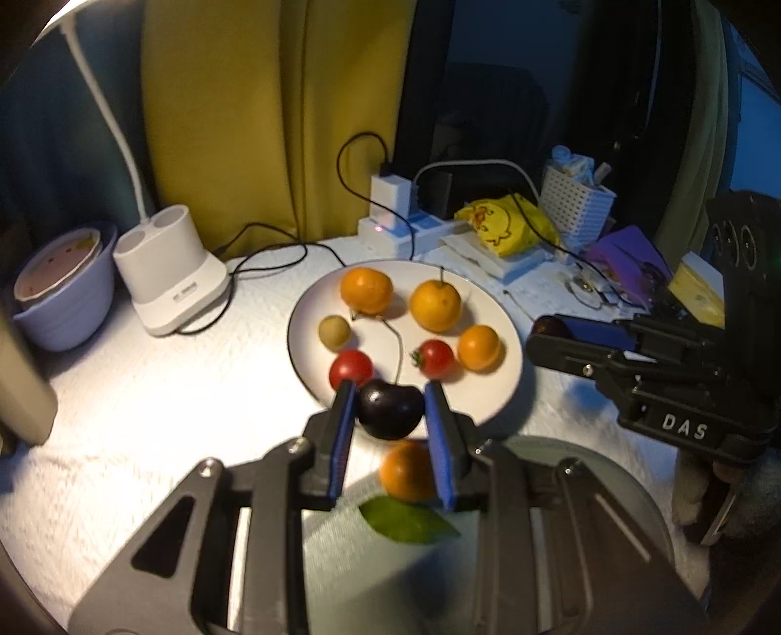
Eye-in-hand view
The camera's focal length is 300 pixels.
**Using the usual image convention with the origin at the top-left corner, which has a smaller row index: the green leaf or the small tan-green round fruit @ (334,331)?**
The small tan-green round fruit.

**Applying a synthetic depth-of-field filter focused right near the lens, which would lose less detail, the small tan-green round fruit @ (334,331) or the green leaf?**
The green leaf.

